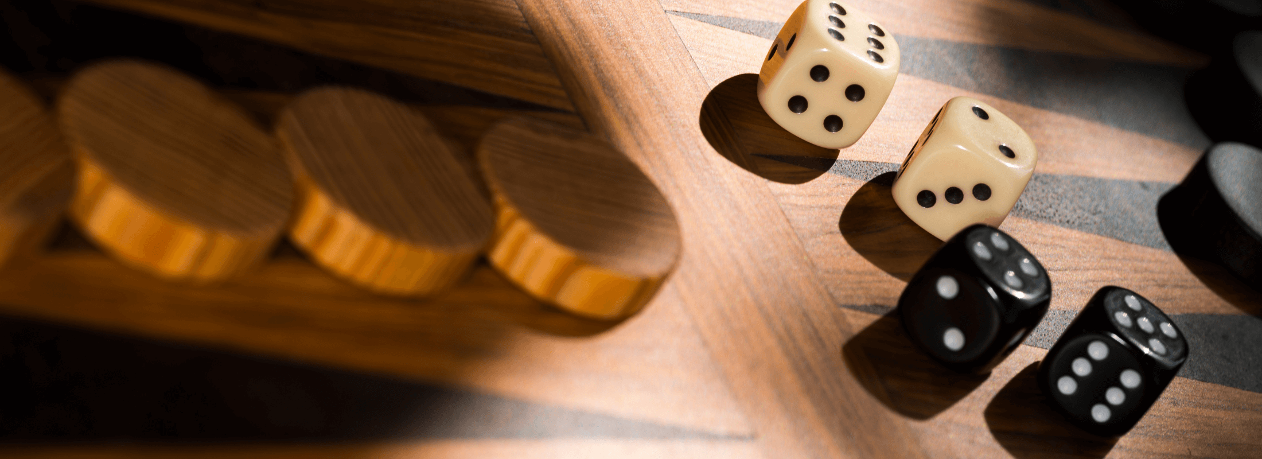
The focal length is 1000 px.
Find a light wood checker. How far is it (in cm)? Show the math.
Position in the image: (172, 172)
Opposite edges: (68, 84), (265, 252)
Apparent span = sqrt((265 - 68)^2 + (252 - 84)^2) = 259 px
Real span ≈ 2.9 cm
Depth = focal length * real span / apparent span = 1000 * 2.9 / 259 = 11.2 cm
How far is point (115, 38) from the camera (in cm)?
13.4
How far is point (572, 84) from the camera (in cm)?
16.1
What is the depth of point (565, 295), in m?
0.13
